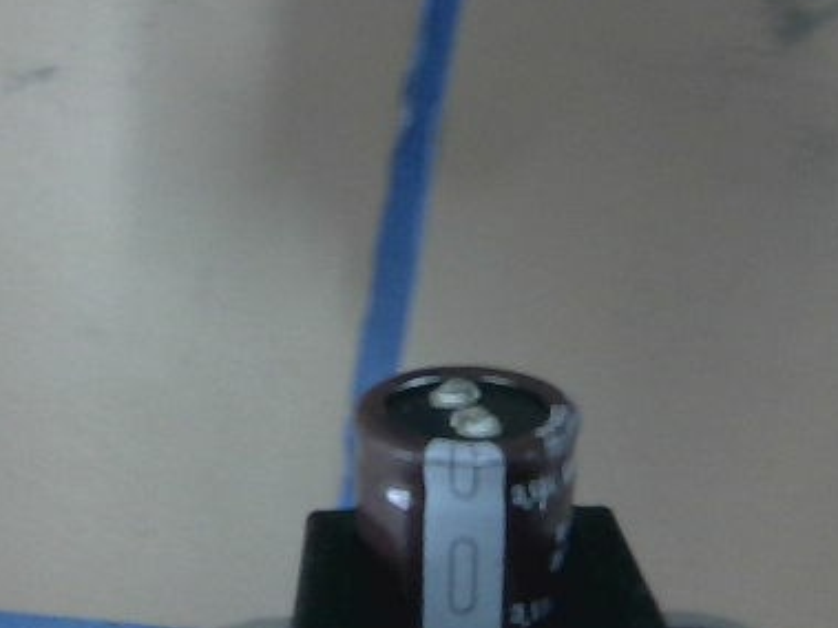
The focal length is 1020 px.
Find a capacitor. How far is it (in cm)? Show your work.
Location: (463, 445)
Edge pixels: (363, 549), (564, 549)
Apparent size = 564 - 363 = 201 px
True size: about 2.6 cm
Depth = focal length * true size / apparent size = 1020 * 2.6 / 201 = 13.2 cm
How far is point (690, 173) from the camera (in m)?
0.236
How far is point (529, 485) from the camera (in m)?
0.124
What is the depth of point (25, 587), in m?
0.263
